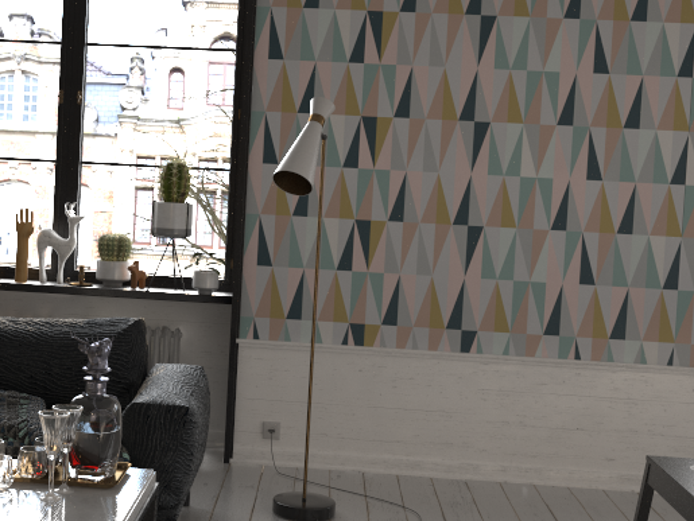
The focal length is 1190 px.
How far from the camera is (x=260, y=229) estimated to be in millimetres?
5651

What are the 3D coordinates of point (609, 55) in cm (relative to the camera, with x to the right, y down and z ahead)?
(120, -95, 562)

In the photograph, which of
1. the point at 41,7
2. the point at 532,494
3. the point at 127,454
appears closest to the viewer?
the point at 127,454

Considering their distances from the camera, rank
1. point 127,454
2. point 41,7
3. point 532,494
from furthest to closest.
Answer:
point 41,7 → point 532,494 → point 127,454

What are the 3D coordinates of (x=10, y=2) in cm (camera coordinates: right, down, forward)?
(-1043, -803, 3598)

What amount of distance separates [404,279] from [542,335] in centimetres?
69

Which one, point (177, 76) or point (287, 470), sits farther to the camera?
point (177, 76)

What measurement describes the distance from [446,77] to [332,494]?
1985 millimetres

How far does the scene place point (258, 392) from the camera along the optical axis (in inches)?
224

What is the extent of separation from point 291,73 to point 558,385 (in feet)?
6.31

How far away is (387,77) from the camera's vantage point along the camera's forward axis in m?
5.61

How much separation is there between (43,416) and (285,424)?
2759 millimetres

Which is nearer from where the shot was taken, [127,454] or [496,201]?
[127,454]

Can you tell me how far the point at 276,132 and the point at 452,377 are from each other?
1420 mm

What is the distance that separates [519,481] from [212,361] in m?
1.59

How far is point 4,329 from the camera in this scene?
4589 millimetres

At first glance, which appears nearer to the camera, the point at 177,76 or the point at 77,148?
the point at 77,148

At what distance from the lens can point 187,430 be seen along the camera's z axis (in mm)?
4090

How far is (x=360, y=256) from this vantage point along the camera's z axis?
18.6ft

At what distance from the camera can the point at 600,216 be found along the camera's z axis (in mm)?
5670

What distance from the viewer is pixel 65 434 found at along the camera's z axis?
10.2ft

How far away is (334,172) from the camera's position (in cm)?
564

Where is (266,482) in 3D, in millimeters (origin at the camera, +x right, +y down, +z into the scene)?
(-366, 999, 5388)
